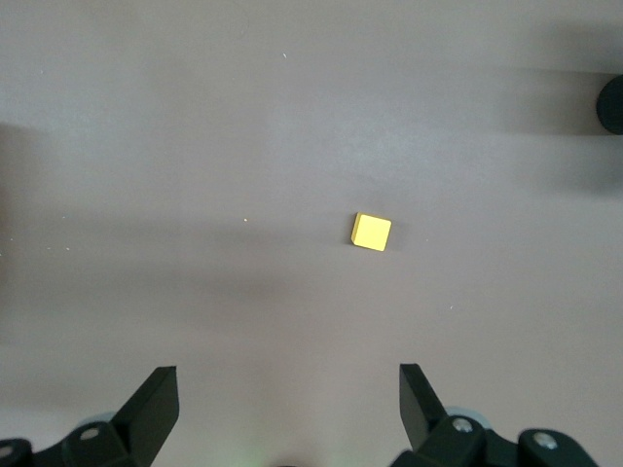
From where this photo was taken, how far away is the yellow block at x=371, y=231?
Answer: Approx. 59.3 centimetres.
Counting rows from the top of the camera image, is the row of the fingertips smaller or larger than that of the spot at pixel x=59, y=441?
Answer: Smaller.
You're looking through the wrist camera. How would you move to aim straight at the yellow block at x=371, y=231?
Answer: 10.5 centimetres right / 1.6 centimetres up.
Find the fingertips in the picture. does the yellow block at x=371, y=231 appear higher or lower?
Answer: Higher.
